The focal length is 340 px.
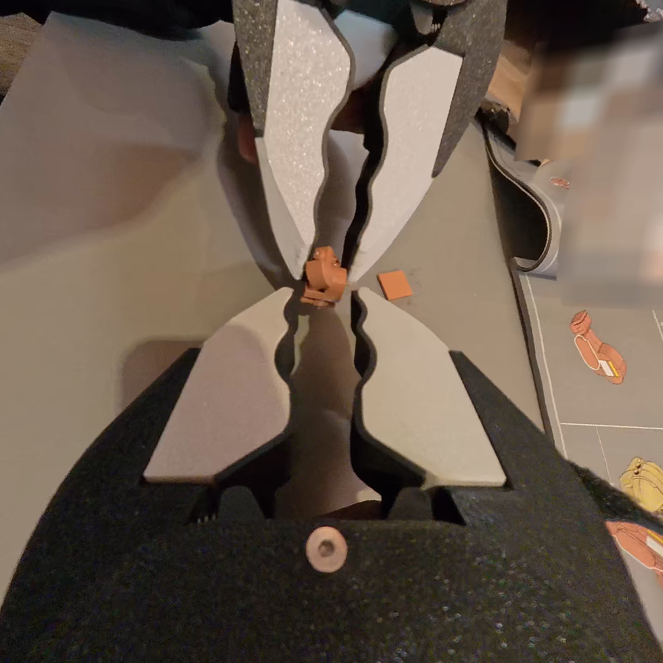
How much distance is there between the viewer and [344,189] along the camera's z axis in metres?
0.209

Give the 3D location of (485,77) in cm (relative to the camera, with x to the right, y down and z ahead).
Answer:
(5.7, -9.5, 12.2)

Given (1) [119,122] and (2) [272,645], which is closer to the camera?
(2) [272,645]

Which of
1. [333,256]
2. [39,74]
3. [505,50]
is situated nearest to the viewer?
[333,256]

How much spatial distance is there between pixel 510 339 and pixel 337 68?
16.8 cm

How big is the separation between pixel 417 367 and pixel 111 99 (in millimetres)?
228

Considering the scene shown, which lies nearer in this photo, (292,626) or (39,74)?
(292,626)

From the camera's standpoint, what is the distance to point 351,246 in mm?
141

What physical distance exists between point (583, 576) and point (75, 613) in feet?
0.233

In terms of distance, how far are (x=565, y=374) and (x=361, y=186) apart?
6.41 inches

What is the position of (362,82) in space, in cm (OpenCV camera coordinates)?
(1.3, -10.7, 14.0)

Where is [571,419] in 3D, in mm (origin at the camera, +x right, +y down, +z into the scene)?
(133, 48, 192)

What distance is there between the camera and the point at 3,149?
16.1cm

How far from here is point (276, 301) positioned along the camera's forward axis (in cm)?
11.4

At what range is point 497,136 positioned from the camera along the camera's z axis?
0.263 metres

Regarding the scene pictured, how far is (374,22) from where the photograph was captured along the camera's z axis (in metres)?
0.122

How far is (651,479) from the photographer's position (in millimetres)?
193

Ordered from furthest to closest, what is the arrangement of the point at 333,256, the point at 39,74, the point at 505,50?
the point at 505,50
the point at 39,74
the point at 333,256

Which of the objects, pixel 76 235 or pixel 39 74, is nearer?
pixel 76 235

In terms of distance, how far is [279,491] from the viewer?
0.146m

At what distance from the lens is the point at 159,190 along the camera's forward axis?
17.6 cm

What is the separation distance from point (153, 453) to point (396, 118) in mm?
130

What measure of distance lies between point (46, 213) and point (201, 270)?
0.250 ft
